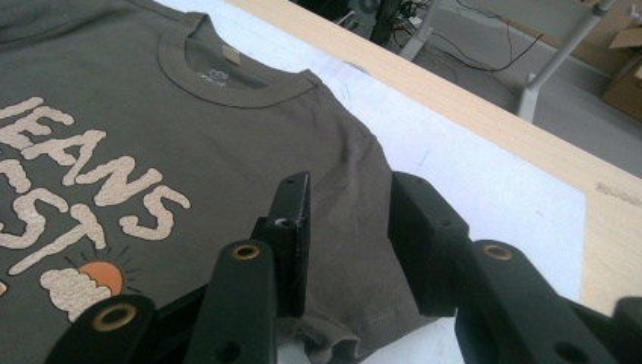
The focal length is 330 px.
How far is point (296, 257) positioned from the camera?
0.08m

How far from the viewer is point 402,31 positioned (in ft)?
5.63

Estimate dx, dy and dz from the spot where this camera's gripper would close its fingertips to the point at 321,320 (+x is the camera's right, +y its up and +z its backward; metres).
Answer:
(-0.008, -0.059, -0.043)

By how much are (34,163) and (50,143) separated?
1.6 centimetres

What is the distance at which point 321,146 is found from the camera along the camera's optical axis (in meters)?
0.24

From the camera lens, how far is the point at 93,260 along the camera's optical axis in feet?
0.54

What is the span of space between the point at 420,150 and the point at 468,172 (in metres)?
0.04

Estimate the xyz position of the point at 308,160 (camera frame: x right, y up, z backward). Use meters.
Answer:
(-0.009, 0.015, -0.230)

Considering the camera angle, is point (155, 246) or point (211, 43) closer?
point (155, 246)

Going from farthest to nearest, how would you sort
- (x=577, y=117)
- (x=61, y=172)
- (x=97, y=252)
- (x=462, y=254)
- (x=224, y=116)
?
(x=577, y=117) → (x=224, y=116) → (x=61, y=172) → (x=97, y=252) → (x=462, y=254)

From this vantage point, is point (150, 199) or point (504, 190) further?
point (504, 190)

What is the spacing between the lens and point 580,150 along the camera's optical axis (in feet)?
1.07

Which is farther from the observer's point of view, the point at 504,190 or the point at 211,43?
the point at 211,43

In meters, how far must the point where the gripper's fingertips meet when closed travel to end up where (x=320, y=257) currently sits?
0.08

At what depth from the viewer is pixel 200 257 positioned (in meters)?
0.18

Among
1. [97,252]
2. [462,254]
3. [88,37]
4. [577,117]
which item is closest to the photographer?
[462,254]

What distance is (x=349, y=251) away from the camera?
19.4 centimetres

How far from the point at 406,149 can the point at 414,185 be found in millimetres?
167

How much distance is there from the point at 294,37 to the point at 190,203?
0.21 meters

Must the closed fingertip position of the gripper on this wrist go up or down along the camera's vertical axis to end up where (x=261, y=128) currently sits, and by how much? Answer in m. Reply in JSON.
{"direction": "up", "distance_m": 0.045}

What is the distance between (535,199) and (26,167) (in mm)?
340

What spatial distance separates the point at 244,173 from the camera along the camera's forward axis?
21.4cm

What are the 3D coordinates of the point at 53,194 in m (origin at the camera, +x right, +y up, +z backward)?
(-0.149, -0.008, -0.182)

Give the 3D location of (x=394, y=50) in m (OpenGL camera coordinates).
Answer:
(0.354, 0.625, -1.575)

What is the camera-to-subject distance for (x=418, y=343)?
17.1 centimetres

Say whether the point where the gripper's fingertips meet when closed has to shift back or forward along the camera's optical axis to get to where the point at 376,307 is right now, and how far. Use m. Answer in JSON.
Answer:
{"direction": "forward", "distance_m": 0.056}

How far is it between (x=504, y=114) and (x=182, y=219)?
0.32 meters
